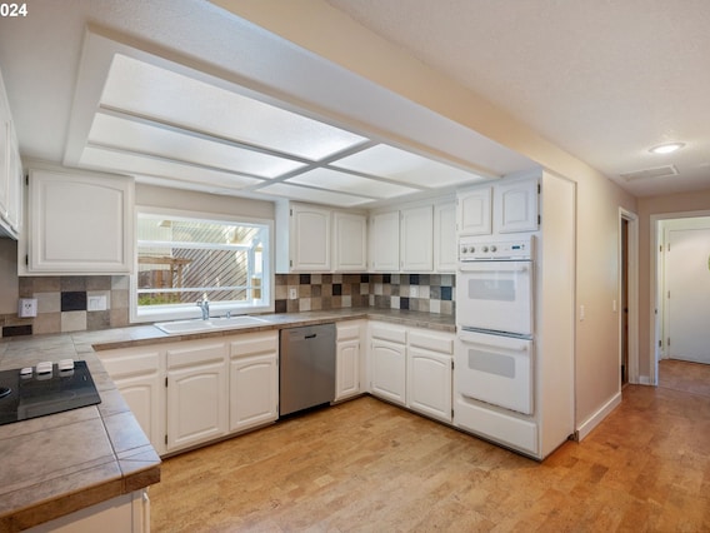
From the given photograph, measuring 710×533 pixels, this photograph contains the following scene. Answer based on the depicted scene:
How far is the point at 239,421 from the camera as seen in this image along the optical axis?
288cm

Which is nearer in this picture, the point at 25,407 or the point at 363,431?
the point at 25,407

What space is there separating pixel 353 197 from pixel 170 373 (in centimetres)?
210

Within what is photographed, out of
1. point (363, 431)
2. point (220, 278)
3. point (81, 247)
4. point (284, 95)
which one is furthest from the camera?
point (220, 278)

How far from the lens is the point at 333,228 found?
3912 mm

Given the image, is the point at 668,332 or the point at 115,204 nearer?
the point at 115,204

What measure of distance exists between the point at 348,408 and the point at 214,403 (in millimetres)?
1279

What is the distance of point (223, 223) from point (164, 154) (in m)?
1.28

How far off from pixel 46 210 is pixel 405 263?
284 cm

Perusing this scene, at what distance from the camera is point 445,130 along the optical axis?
1775 millimetres

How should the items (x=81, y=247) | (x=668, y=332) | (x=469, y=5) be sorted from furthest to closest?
(x=668, y=332) → (x=81, y=247) → (x=469, y=5)

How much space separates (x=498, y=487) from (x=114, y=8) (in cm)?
284

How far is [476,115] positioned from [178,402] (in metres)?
2.65

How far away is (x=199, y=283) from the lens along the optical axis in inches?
136

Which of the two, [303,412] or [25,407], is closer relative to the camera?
[25,407]

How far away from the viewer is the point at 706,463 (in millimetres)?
2397

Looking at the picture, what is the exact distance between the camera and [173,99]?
1.56 metres

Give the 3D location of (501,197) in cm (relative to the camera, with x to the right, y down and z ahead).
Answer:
(110, -52, 266)

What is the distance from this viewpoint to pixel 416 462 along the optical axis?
251 cm

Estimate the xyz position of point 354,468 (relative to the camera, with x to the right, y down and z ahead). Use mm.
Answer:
(0, 1365, 2442)

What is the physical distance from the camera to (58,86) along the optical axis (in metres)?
1.44

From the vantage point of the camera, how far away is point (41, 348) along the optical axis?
2.16 m

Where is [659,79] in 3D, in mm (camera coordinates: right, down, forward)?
(1402, -860, 1600)
